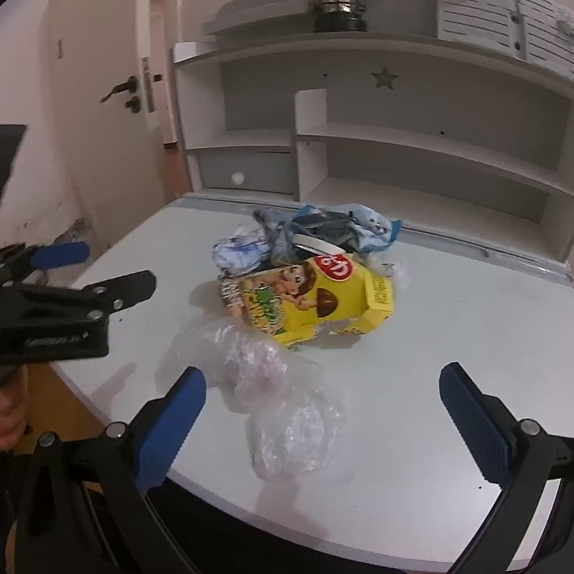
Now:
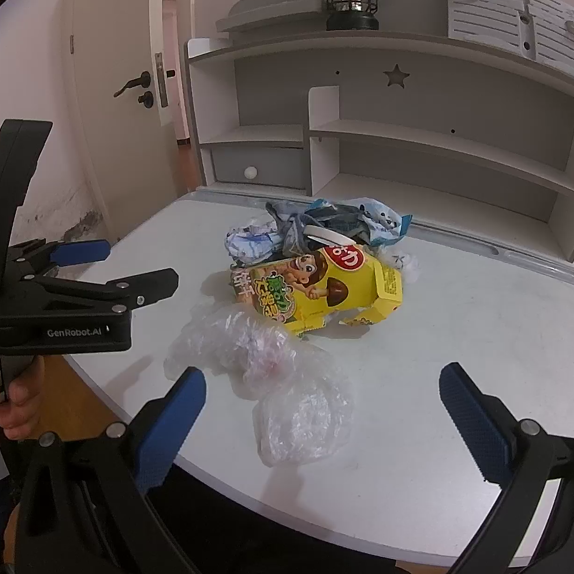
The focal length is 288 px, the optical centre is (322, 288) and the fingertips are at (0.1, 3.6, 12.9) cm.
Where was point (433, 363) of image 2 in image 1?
[427, 371]
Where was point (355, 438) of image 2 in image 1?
[349, 450]
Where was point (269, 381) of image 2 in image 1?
[261, 395]
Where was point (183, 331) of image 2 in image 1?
[172, 345]
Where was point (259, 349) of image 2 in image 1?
[250, 363]
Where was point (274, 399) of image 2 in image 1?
[267, 413]
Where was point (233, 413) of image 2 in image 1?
[225, 426]
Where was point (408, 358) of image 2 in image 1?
[400, 366]
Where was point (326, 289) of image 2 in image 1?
[316, 300]
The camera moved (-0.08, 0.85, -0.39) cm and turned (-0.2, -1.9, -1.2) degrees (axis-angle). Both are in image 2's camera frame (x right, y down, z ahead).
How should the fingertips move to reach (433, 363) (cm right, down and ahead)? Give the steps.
In image 1: (427, 371)
Lens distortion: too large to triangulate
Estimated depth ≈ 25.1 cm
Right of the camera ≈ 10.5 cm
Down from the camera ≈ 7.1 cm
Offset = (right, down, depth) - fingertips = (10.5, 7.1, 25.1) - (0.1, 3.6, 12.9) = (10.4, 3.5, 12.2) cm
Between the fingers? no
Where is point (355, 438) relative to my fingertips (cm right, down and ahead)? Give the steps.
In image 1: (349, 450)
Lens distortion: too large to triangulate
Estimated depth ≈ 20.4 cm
Right of the camera ≈ 2.6 cm
Down from the camera ≈ 11.8 cm
Offset = (right, down, depth) - fingertips = (2.6, 11.8, 20.4) - (0.1, 3.6, 12.9) = (2.5, 8.2, 7.5) cm
Between the fingers? no
